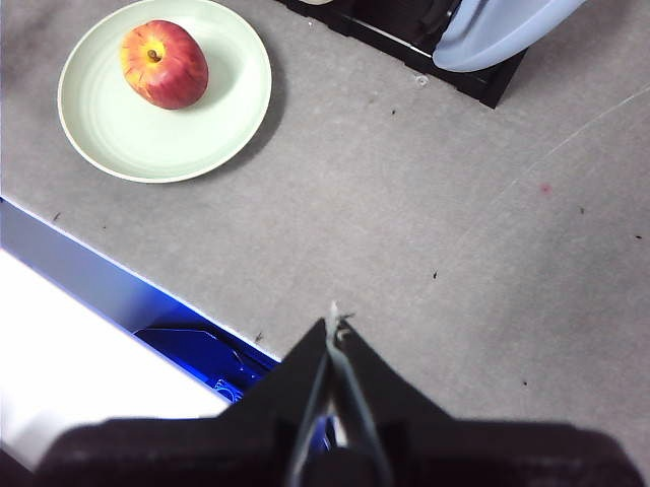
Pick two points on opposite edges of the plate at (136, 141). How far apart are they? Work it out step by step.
Real size: about 19.6 cm
Opposite edges: (58, 91), (269, 91)
Size in pixels = 269 - 58 = 211 px
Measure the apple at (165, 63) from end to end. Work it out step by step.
Real size: about 6.6 cm
Opposite edges: (137, 92), (191, 37)
Size in pixels = sqrt((191 - 137)^2 + (92 - 37)^2) = 77 px
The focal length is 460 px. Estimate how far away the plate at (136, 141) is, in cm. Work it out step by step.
Distance from the camera = focal length * real size / size in pixels = 460 * 19.6 / 211 = 42.7 cm
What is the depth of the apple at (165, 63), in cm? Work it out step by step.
Distance from the camera = focal length * real size / size in pixels = 460 * 6.6 / 77 = 39.4 cm
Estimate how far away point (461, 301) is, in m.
0.399
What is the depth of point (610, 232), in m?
0.413
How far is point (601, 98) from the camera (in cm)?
44.9
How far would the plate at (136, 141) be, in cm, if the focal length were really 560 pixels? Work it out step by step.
Distance from the camera = focal length * real size / size in pixels = 560 * 19.6 / 211 = 52.0 cm
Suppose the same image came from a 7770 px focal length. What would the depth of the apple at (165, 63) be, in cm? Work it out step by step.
Distance from the camera = focal length * real size / size in pixels = 7770 * 6.6 / 77 = 666.0 cm
